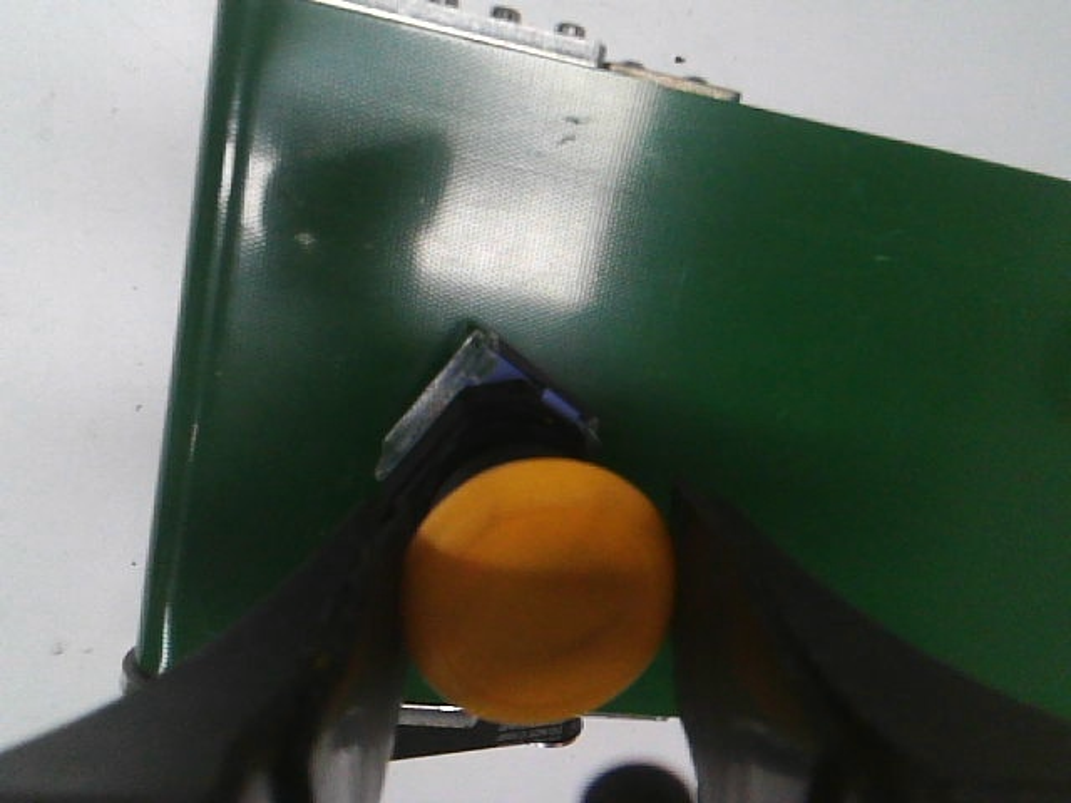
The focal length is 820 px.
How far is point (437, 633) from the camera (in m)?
0.112
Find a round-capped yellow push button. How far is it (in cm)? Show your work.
Location: (538, 593)
Opposite edges: (404, 591), (671, 591)
Size in the image = 671 - 404 = 267 px
Real size ≈ 3.8 cm
Distance from the camera = focal length · real size / size in the image = 820 · 3.8 / 267 = 11.7 cm
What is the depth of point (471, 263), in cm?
18.0
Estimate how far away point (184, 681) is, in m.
0.072
